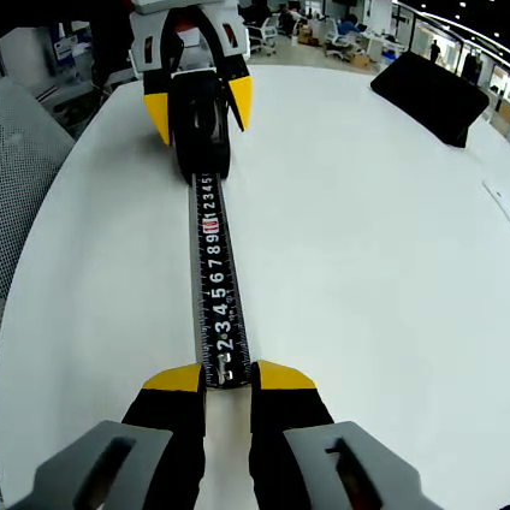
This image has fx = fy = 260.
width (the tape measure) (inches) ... 1.0
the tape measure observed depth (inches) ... 4.6
